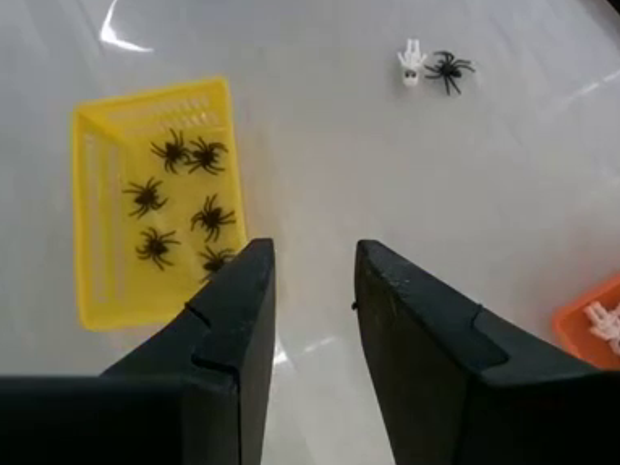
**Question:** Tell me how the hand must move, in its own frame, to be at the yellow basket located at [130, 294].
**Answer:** 11.5 cm to the left, 15.3 cm down, 22.9 cm forward

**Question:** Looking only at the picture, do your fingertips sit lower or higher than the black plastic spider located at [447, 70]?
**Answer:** lower

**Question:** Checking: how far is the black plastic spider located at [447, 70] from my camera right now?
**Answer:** 37.8 cm

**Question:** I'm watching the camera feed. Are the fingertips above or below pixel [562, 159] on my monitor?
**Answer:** below

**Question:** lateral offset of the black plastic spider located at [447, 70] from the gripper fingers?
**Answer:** 11.2 cm to the right

